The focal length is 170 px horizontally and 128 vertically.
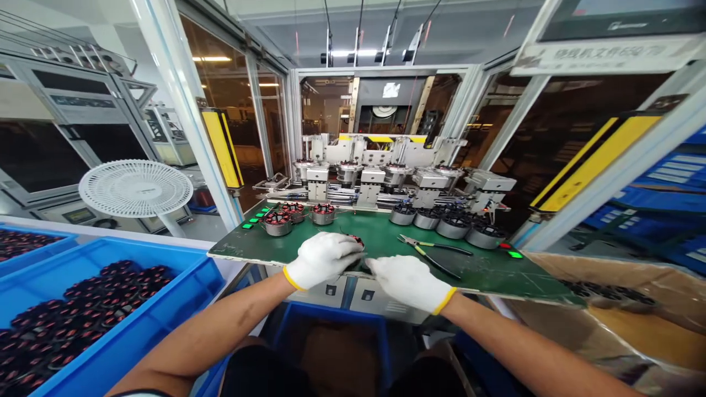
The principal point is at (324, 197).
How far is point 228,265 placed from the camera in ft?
1.987

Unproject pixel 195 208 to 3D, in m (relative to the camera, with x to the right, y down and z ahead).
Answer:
(-1.555, 0.174, 2.084)

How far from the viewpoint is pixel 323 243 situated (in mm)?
285

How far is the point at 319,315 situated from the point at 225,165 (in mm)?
955

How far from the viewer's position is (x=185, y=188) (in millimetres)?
718

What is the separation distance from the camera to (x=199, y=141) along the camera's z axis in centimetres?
42.9

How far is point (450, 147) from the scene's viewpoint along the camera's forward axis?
0.598m

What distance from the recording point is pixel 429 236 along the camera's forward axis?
1.601 feet

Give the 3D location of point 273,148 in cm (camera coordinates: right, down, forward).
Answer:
(-94.5, -124.5, 324.0)

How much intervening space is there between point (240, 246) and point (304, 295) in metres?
0.668

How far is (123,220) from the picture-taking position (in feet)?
4.506

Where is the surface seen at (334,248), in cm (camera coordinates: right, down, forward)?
(1.8, 10.6, 27.3)

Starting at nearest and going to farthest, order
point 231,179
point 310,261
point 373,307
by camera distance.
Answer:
1. point 310,261
2. point 231,179
3. point 373,307

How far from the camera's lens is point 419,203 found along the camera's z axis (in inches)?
19.58

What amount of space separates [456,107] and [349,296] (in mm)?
1348

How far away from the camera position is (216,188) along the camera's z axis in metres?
0.522

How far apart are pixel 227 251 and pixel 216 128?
381 mm

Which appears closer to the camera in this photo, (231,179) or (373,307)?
(231,179)

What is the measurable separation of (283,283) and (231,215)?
413mm

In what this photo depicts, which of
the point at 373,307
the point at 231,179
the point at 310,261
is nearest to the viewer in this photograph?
the point at 310,261

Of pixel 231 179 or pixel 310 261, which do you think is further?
pixel 231 179

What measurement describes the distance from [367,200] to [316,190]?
0.159 metres

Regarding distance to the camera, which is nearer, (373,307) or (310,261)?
(310,261)
